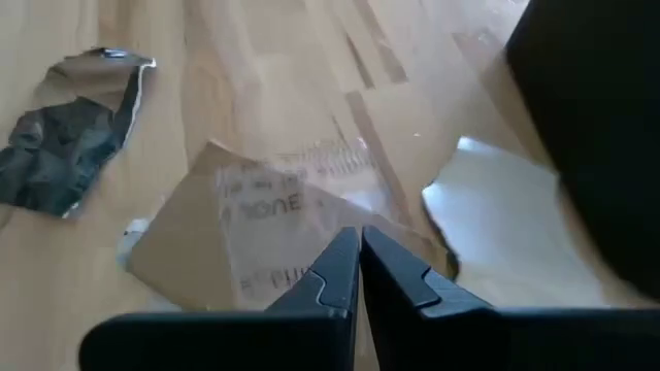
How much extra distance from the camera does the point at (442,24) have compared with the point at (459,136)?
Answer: Approximately 42 mm
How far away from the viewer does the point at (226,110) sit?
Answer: Approximately 184 mm
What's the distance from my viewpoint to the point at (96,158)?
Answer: Approximately 164 mm
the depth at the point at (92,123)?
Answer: Approximately 172 mm
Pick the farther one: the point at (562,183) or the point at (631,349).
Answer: The point at (562,183)
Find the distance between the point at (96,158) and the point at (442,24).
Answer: Approximately 226 mm
